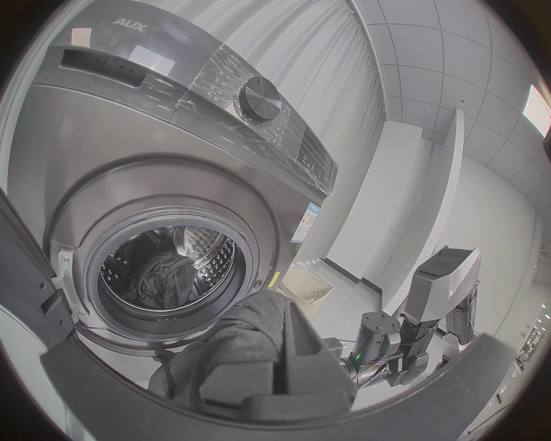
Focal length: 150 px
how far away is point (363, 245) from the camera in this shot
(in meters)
around 2.140 meters
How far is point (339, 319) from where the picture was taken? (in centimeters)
around 107.6 centimeters
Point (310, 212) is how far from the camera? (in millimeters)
around 379 millimeters
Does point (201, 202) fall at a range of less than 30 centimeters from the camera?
yes
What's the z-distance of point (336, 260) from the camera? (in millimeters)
around 2353 millimeters
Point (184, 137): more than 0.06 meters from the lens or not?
yes
